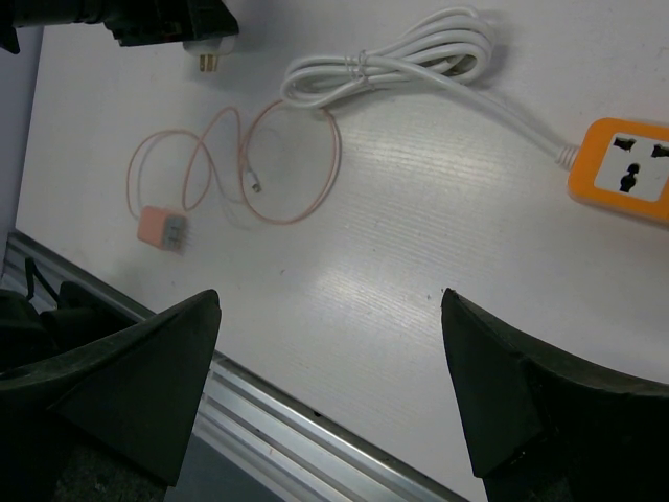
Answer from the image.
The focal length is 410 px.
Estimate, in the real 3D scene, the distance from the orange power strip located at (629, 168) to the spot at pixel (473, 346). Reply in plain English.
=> Around 19.6 centimetres.
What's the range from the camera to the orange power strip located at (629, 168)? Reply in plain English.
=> The camera is 23.6 centimetres from the orange power strip located at (629, 168).
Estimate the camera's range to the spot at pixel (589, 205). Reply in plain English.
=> It's 27.2 centimetres away.
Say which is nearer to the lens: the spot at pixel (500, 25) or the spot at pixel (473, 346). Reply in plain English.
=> The spot at pixel (473, 346) is nearer the lens.
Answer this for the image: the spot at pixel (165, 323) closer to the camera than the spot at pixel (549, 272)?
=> Yep
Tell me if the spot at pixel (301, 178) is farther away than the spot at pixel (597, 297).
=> Yep
